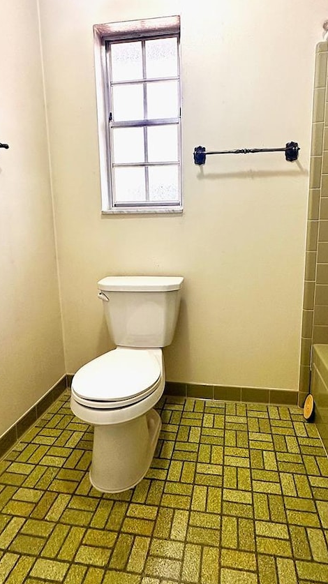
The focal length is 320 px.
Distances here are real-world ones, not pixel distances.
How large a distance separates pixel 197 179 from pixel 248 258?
49 centimetres

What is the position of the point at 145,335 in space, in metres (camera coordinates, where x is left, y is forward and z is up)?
(0.09, 1.67, -0.21)

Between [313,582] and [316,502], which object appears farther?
[316,502]

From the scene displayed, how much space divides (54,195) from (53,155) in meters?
0.22

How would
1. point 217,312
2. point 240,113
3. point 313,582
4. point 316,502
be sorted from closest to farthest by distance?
point 313,582 → point 316,502 → point 240,113 → point 217,312

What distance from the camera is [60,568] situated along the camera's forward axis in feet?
3.57

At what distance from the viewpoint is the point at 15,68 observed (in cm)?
145

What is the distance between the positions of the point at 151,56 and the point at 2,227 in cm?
121

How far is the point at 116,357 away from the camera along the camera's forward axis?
151 cm

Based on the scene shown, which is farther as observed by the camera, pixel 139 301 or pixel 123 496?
pixel 139 301

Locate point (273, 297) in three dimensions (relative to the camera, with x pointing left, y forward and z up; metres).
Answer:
(-0.58, 1.69, -0.02)

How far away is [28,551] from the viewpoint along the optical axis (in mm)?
1146

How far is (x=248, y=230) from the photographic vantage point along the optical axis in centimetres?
162

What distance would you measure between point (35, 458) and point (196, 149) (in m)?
1.62

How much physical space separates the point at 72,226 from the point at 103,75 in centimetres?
85

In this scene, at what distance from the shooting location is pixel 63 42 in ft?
5.21

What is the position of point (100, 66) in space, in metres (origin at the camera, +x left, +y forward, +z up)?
(0.34, 1.63, 1.20)

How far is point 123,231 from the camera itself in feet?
5.81

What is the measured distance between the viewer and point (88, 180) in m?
1.74

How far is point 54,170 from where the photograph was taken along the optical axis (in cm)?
178

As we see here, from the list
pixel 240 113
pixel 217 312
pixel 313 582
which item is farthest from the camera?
pixel 217 312

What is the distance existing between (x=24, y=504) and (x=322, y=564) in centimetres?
104
